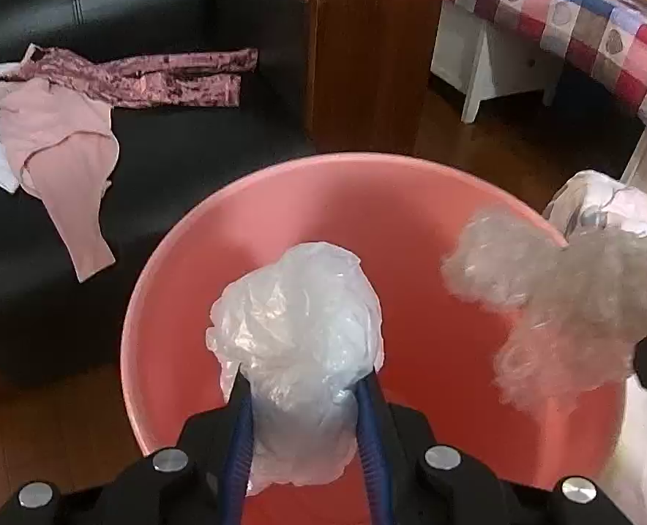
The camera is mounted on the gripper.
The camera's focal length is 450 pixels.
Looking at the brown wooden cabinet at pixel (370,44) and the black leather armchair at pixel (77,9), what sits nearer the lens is the brown wooden cabinet.
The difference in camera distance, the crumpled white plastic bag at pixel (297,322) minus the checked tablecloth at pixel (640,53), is -56.1 centimetres.
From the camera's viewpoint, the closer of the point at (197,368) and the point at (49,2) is the point at (197,368).
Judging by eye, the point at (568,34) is 80.5 centimetres from the camera.
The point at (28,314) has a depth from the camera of 46.6 centimetres.
